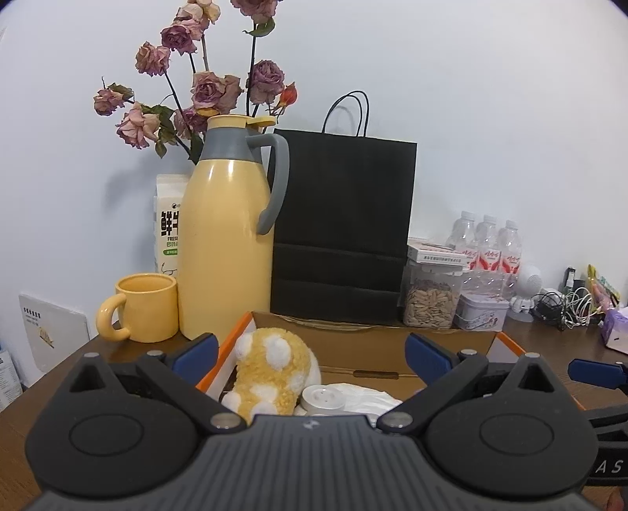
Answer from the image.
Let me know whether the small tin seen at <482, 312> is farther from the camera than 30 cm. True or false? True.
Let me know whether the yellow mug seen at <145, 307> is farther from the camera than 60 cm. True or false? False.
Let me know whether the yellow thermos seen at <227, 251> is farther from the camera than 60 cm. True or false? False.
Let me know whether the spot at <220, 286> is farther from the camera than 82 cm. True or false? False.
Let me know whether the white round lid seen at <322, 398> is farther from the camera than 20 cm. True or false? True.
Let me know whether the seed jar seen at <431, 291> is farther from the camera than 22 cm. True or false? True.
